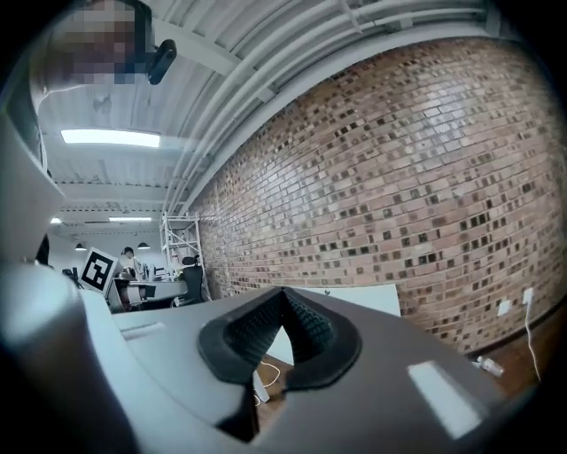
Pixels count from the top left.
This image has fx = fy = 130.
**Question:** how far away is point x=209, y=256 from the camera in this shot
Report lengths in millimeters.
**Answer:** Somewhere near 2050 millimeters.

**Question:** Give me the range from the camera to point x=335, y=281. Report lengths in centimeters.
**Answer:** Close to 83.0 centimeters.

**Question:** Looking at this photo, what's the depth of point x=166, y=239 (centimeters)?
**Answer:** Estimated at 179.9 centimeters.

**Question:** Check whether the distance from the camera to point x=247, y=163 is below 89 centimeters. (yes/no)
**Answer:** no

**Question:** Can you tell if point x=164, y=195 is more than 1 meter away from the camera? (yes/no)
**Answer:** yes

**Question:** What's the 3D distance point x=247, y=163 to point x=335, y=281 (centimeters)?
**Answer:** About 139.7 centimeters.

